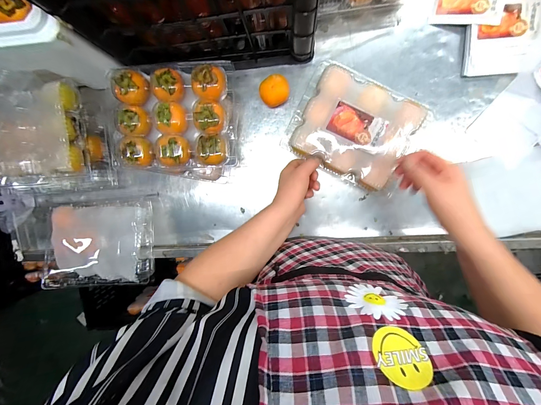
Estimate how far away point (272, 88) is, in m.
0.422
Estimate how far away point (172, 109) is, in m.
0.395
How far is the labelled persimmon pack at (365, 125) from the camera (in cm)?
43.2
